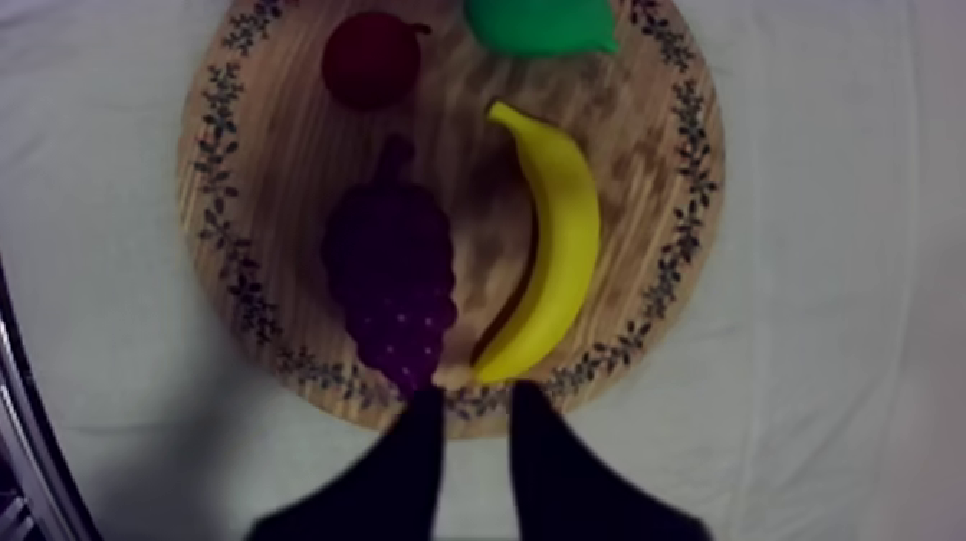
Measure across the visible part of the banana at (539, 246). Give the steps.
Real span ≈ 12.3 cm
Edge pixels: (534, 364), (546, 124)
Apparent span = √((546 - 534)² + (364 - 124)²) = 240 px
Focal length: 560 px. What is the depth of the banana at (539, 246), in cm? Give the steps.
Depth = focal length × real span / apparent span = 560 × 12.3 / 240 = 28.7 cm
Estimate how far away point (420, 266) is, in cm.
24.8
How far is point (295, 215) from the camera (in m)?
0.270
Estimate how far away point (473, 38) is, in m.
0.272
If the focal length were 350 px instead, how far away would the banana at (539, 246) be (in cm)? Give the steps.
Depth = focal length × real span / apparent span = 350 × 12.3 / 240 = 17.9 cm
